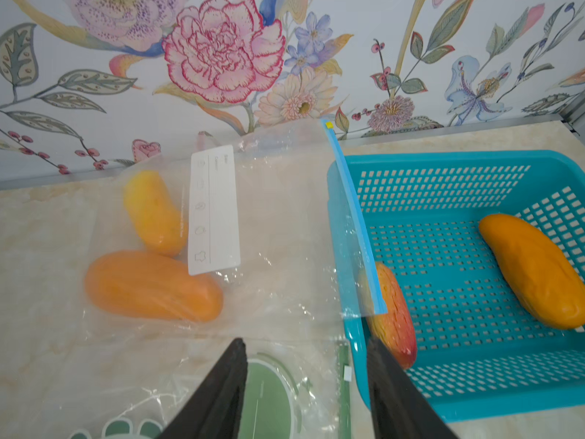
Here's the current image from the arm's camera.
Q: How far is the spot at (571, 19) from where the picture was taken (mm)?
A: It's 356mm away.
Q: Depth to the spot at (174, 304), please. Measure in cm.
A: I'd say 27.0cm.
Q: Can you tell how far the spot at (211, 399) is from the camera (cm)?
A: Roughly 6.9cm from the viewpoint.
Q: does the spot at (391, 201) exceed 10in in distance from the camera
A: Yes
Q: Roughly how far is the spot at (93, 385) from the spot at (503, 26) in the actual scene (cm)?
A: They're about 70.7cm apart.
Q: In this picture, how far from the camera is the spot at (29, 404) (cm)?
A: Close to 28.8cm.
